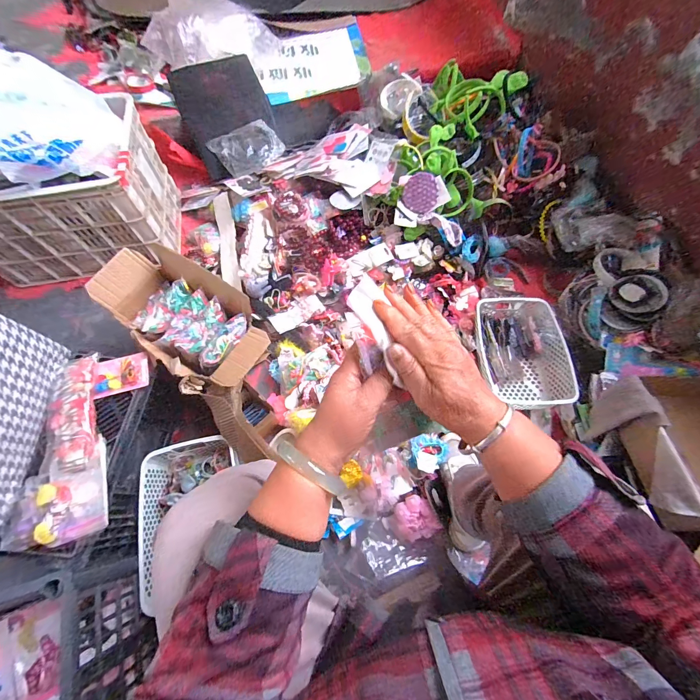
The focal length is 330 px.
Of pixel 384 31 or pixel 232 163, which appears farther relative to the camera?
pixel 384 31

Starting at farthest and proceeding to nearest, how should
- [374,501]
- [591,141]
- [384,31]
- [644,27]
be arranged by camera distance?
[384,31] → [591,141] → [644,27] → [374,501]

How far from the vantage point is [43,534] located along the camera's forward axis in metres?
0.531

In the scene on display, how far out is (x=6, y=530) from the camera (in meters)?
0.563

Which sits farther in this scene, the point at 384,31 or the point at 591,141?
the point at 384,31

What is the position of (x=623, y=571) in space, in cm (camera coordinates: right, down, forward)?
(20.7, 16.7, 24.9)

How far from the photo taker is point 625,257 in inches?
37.02

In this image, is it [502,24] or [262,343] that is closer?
[262,343]

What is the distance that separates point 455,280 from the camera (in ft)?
3.224

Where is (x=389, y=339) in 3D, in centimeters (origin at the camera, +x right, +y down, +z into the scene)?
(3.6, -1.0, 30.0)

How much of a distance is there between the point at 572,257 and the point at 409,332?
971 mm

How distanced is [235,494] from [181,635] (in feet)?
0.391

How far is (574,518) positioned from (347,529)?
0.551 metres

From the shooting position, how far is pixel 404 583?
0.688 metres

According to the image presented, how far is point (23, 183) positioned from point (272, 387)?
28.08 inches

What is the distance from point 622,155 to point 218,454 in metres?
1.489

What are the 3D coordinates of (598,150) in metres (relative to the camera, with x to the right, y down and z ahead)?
(0.842, -0.675, 1.117)

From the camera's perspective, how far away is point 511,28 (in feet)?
4.263

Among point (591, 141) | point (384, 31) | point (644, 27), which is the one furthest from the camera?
point (384, 31)

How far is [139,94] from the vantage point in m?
1.076

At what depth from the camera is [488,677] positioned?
0.212 meters

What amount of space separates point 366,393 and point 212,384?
0.489 meters

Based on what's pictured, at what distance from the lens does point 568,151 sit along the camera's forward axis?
47.61 inches
